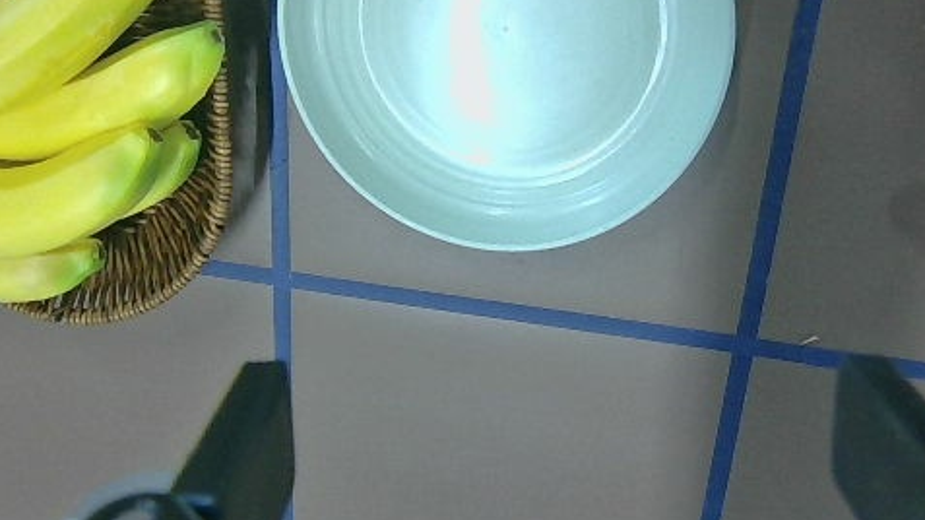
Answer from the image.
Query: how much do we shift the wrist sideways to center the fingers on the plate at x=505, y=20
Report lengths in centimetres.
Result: Left 1.3 centimeters
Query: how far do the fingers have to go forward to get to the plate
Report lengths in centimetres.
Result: 25.6 centimeters
